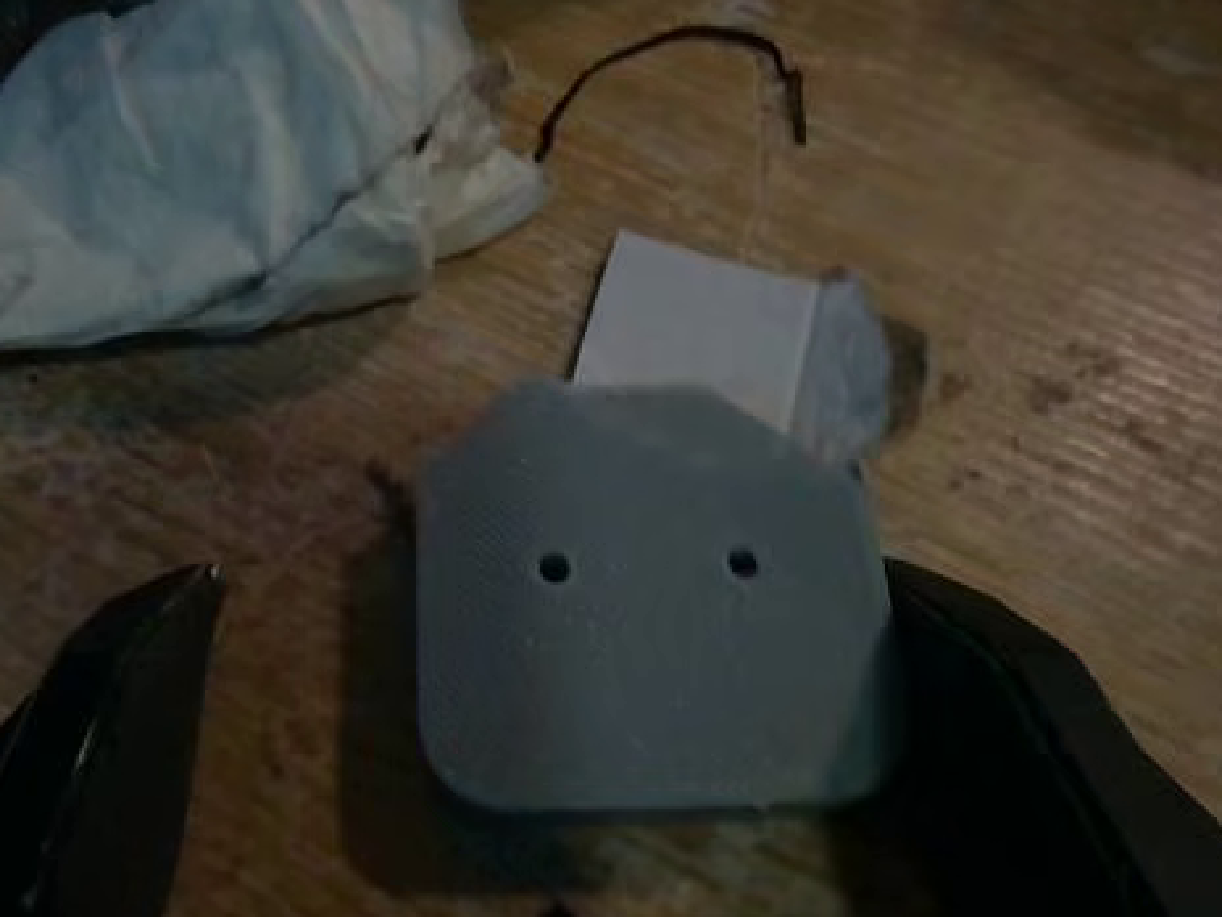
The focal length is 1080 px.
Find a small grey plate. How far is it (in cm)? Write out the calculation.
Location: (646, 594)
Edges: (420, 600), (883, 590)
Span in pixels = √((883 − 420)² + (600 − 590)²) = 463 px
True span ≈ 4.2 cm
Distance = focal length × true span ÷ span in pixels = 1080 × 4.2 ÷ 463 = 9.8 cm
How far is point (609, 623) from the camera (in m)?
0.10
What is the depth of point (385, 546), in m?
0.12
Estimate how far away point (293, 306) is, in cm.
12.9
